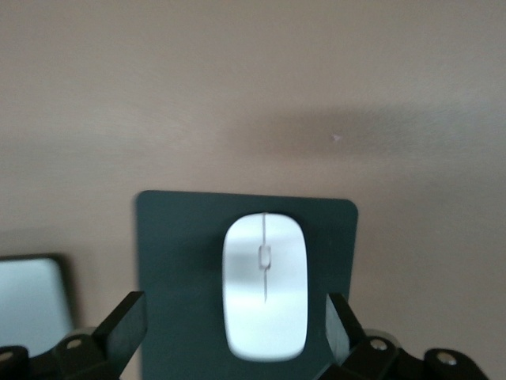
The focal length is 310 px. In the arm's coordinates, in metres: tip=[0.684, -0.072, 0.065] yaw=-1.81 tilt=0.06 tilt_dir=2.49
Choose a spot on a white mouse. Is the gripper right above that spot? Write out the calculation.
White mouse: pixel (263, 298)
Going straight down, the gripper lands at: (242, 275)
Offset right in the picture: about 0.015 m
Offset up in the picture: about -0.017 m
Picture right, in the arm's axes = (cos(yaw), sin(yaw)) = (cos(-1.81), sin(-1.81)) = (-0.237, -0.972)
Picture up, in the arm's axes = (-sin(yaw), cos(yaw)) = (0.972, -0.237)
Move = offset right * picture right + offset up * picture up = 0.015 * (-0.237, -0.972) + (-0.017) * (0.972, -0.237) = (-0.020, -0.011) m
Goal = tip + move = (0.684, -0.072) + (-0.020, -0.011) = (0.664, -0.083) m
Distance to move = sqrt((-0.020)^2 + (-0.011)^2) = 0.023 m
Lined up (within 0.02 m)? 0.023 >= 0.02, so no
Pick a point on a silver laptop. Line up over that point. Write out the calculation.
Silver laptop: pixel (32, 304)
Going straight down, the gripper lands at: (242, 275)
Offset right in the picture: about -0.160 m
Offset up in the picture: about -0.027 m
Picture right, in the arm's axes = (cos(yaw), sin(yaw)) = (cos(-1.81), sin(-1.81)) = (-0.237, -0.972)
Picture up, in the arm's axes = (-sin(yaw), cos(yaw)) = (0.972, -0.237)
Move = offset right * picture right + offset up * picture up = -0.160 * (-0.237, -0.972) + (-0.027) * (0.972, -0.237) = (0.012, 0.162) m
Goal = tip + move = (0.684, -0.072) + (0.012, 0.162) = (0.696, 0.090) m
Distance to move = sqrt(0.012^2 + 0.162^2) = 0.162 m
Lined up already (within 0.02 m)? 0.162 >= 0.02, so no
